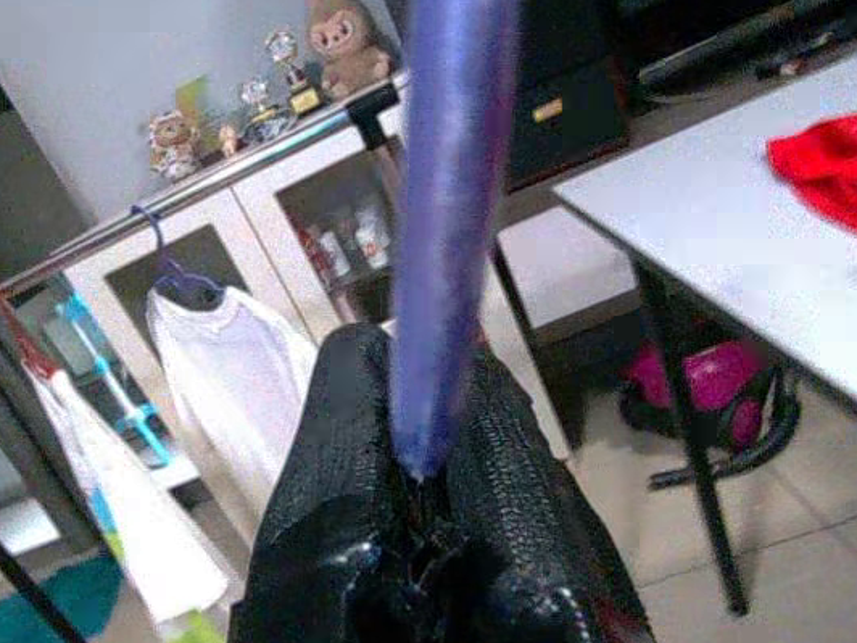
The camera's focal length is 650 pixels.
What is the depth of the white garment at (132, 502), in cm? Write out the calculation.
Real size ≈ 29.0 cm
Edge pixels: (58, 373), (195, 610)
Size in the image = √((195 − 58)² + (610 − 373)²) = 274 px
Distance from the camera = focal length × real size / size in the image = 650 × 29.0 / 274 = 68.8 cm
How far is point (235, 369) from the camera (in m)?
0.74
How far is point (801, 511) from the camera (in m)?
1.00
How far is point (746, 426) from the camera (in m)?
1.11
